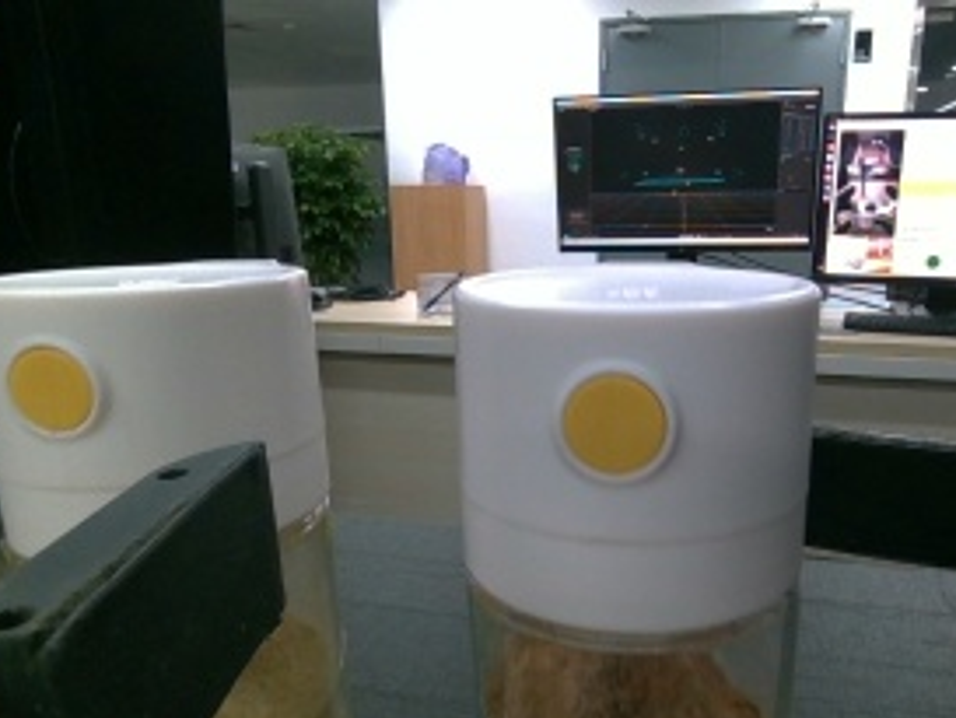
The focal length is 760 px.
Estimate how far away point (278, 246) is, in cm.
205.3
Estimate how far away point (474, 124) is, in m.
4.364
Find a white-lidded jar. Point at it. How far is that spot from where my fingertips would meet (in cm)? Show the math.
Where the fingertips would meet: at (635, 462), depth ~ 11.2 cm
White-lidded jar: at (635, 362), depth ~ 9.8 cm
Ahead = object depth - fingertip depth = 9.8 - 11.2 = -1.4 cm
Right of the fingertips ~ -0.1 cm
Down from the fingertips ~ -1.4 cm
Total distance = sqrt(ahead**2 + right**2 + down**2) = sqrt((-1.4)**2 + (-0.1)**2 + (-1.4)**2) = 2.0 cm
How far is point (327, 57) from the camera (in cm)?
452.5
